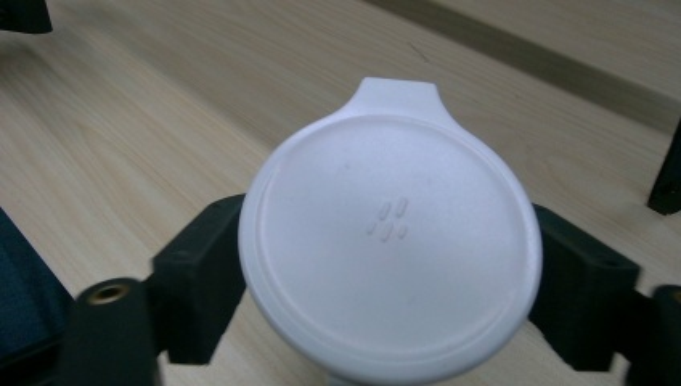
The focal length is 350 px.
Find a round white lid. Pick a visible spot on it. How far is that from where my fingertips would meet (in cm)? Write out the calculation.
Where the fingertips would meet: pixel (367, 213), depth ≈ 11.2 cm
Round white lid: pixel (391, 250), depth ≈ 7.2 cm
Forward = object depth - fingertip depth = 7.2 - 11.2 = -4.0 cm
Right of the fingertips ≈ 0.2 cm
Down from the fingertips ≈ 0.5 cm
Distance = sqrt(forward^2 + right^2 + down^2) = sqrt((-4.0)^2 + 0.2^2 + 0.5^2) = 4.0 cm
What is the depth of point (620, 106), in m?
0.34
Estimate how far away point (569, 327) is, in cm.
7.1
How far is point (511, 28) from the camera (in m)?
0.40
